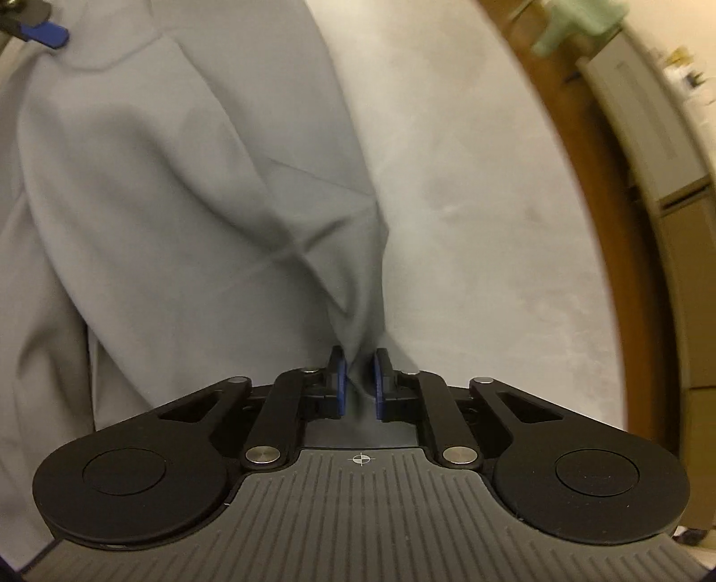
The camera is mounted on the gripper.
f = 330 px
What's the as-the-crow-flies distance from the surface at (639, 299) to the surface at (632, 197) in inches?
=> About 18.2 inches apart.
What's the 3D distance the surface at (644, 345) to the surface at (156, 132) in inches?
=> Looks like 56.1 inches.
Tell me the distance from the viewpoint to the surface at (639, 299). Report lengths in inches.
=> Somewhere near 36.7 inches.
